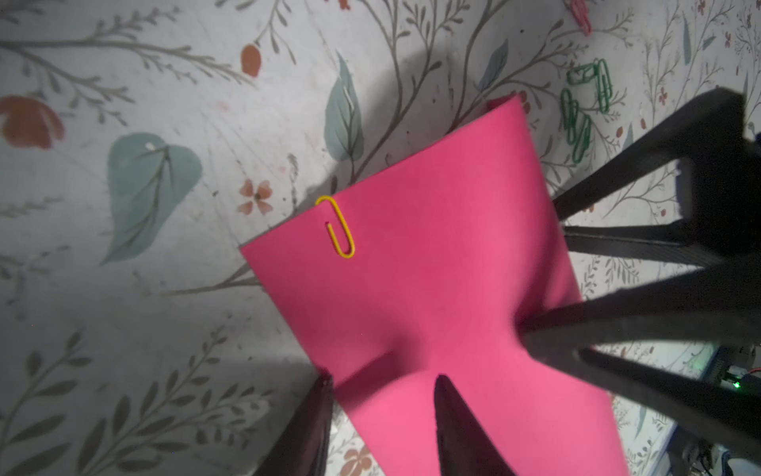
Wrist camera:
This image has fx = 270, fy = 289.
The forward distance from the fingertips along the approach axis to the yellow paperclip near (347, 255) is 1.7 centimeters.
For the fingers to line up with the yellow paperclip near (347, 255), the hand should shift 1.1 centimeters to the left.
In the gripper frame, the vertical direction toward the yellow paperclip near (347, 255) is up.
